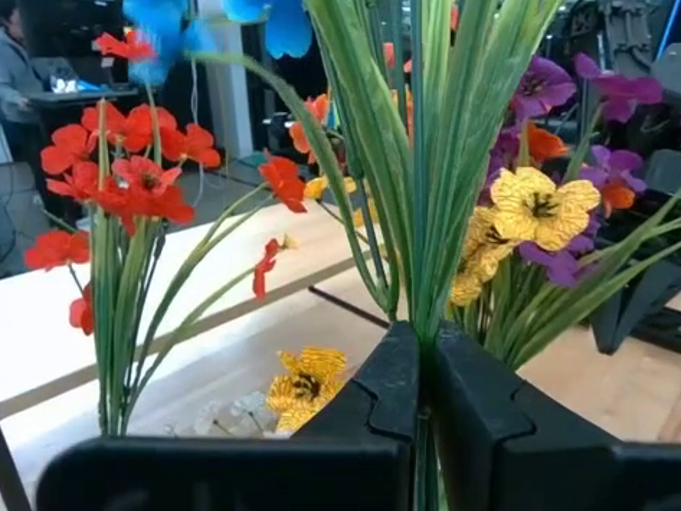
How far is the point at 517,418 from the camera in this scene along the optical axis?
6.0 cm

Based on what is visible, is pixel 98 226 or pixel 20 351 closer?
pixel 98 226

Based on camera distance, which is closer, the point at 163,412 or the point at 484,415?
the point at 484,415

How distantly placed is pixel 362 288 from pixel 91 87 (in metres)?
2.758

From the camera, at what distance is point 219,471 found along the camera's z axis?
36 millimetres

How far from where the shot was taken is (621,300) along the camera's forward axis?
1.067ft

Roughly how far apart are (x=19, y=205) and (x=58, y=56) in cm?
94.7

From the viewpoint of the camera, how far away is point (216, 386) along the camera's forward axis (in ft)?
1.707

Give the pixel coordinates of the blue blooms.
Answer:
(172,19)

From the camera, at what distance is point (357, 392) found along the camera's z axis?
6.9 cm

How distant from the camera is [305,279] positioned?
43.3 centimetres

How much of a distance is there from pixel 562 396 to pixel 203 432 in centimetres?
36.6

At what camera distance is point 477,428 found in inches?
2.42

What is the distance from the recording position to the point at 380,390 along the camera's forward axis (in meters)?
0.070

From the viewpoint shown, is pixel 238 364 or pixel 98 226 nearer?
pixel 98 226

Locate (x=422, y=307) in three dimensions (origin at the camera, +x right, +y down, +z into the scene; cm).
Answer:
(1.8, 1.1, 10.1)

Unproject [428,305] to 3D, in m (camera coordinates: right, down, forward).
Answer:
(0.019, 0.011, 0.100)
